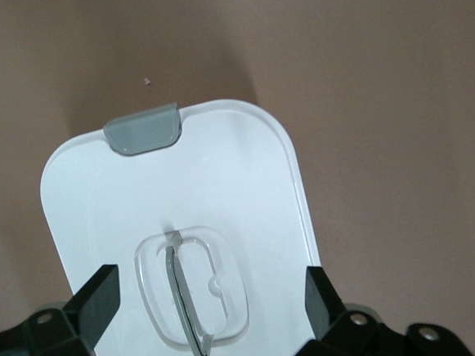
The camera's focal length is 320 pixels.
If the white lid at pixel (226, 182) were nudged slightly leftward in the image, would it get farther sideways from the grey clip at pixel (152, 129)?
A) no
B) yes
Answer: A)
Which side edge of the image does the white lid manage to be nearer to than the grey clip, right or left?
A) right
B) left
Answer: A)
